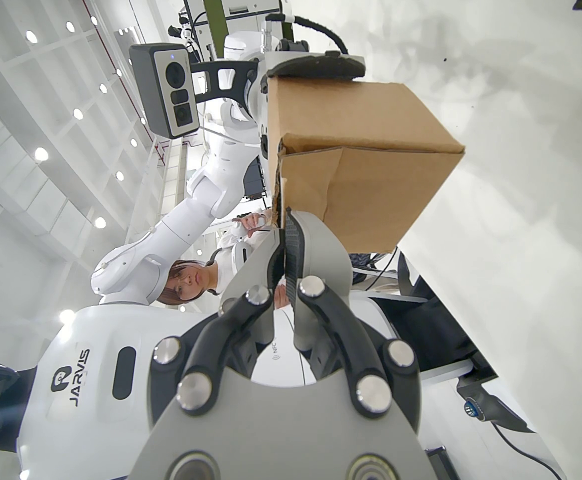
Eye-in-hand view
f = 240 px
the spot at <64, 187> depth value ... 13.6ft
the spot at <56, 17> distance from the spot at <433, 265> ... 24.6ft
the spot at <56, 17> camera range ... 12.8ft
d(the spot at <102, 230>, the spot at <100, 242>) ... 1.2ft
